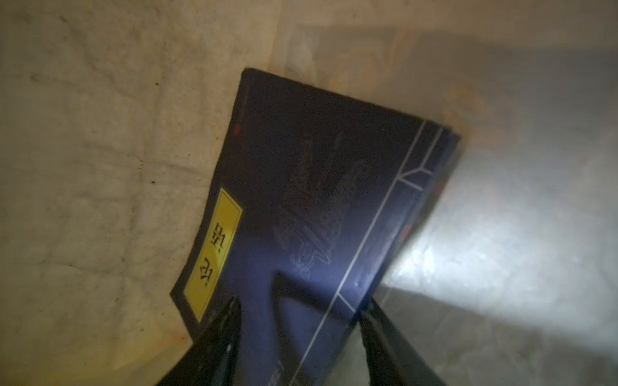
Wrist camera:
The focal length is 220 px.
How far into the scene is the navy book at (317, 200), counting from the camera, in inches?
4.2 in.
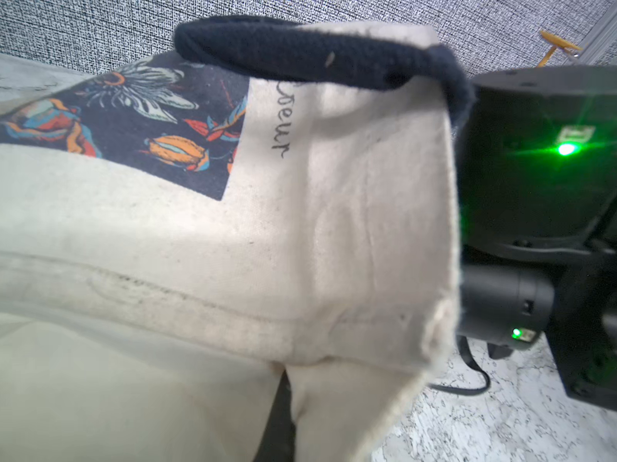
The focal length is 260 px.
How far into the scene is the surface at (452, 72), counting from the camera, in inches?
3.0 in.
